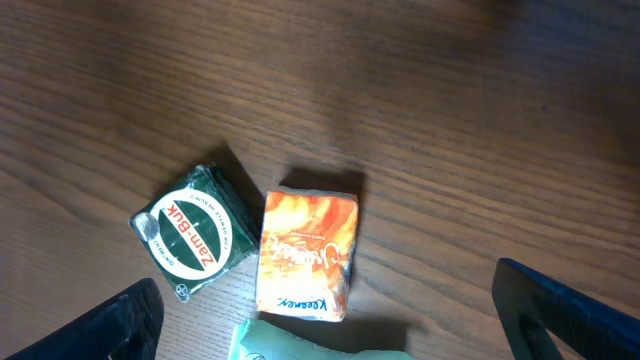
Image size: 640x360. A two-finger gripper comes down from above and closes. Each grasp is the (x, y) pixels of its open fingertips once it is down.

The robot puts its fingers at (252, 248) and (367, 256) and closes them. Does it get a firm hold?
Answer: No

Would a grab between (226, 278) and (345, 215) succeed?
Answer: No

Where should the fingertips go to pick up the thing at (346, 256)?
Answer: [[247, 292], [369, 290]]

